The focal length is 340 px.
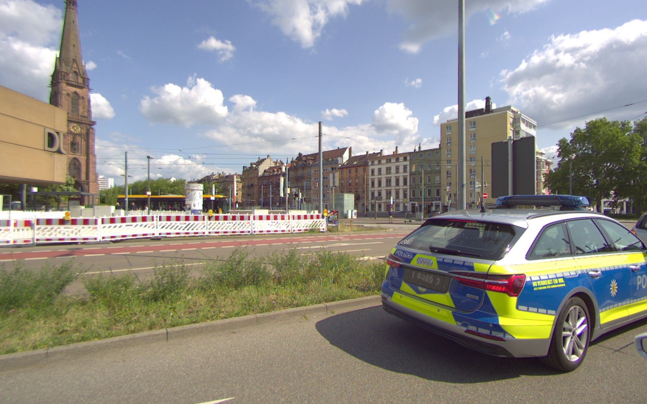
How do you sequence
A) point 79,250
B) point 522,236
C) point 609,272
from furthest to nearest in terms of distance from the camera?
1. point 79,250
2. point 609,272
3. point 522,236

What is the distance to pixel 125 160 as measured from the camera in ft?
115

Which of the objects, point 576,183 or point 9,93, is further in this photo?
point 576,183

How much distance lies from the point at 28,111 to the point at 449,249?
25394 mm

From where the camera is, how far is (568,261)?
10.4ft

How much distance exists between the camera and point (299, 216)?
18.3 meters

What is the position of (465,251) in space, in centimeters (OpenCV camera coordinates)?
(147, 49, 347)

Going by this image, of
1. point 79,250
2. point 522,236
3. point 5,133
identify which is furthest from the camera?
point 5,133

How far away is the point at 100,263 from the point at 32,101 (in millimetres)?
17686

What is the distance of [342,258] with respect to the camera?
7242 millimetres

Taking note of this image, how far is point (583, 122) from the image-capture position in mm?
72603

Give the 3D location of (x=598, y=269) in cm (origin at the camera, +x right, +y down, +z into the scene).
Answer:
(284, 67, 347)

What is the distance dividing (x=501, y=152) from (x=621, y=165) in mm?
74595

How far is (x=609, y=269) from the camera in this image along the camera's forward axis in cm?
350

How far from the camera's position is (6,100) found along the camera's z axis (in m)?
18.5

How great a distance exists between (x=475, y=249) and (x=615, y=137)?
79613 millimetres

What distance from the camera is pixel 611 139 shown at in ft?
214

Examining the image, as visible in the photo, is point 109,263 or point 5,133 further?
point 5,133

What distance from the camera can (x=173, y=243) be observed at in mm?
12879

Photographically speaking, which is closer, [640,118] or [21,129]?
[21,129]

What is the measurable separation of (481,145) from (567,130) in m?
18.5

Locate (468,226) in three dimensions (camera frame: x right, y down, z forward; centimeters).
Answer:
(151, 25, 348)

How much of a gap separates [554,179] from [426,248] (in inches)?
3296
